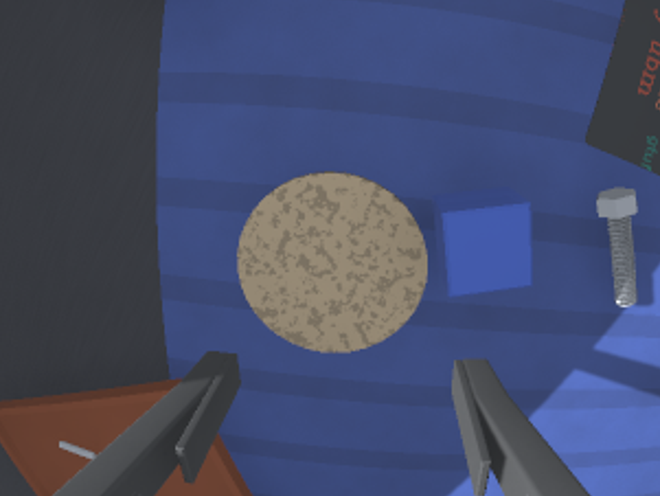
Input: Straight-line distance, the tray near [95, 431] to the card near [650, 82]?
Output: 0.374 m
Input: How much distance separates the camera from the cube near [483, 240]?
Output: 0.175 m
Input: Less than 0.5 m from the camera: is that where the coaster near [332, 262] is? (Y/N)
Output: Y
